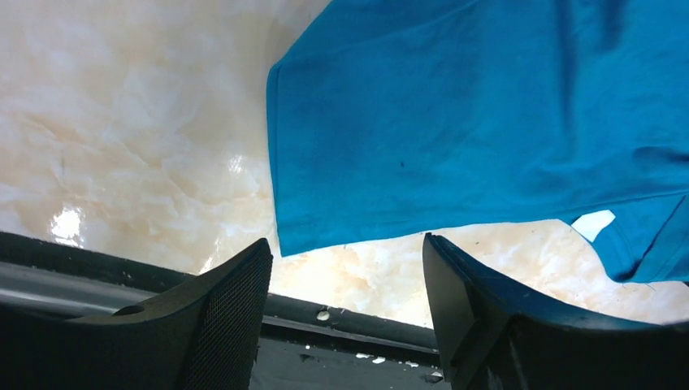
point [544, 178] camera distance ... 21.8 centimetres.
camera-nearest of point [348, 86] and point [366, 288] ... Point [348, 86].
point [419, 67] z-depth ... 17.2 centimetres.
camera-to-point [170, 218] distance ... 19.3 centimetres.
measured depth of point [139, 309] ... 7.3 centimetres.
point [340, 253] depth estimate ... 22.5 centimetres.
direct distance point [340, 253]–point [544, 178] ... 13.7 centimetres.
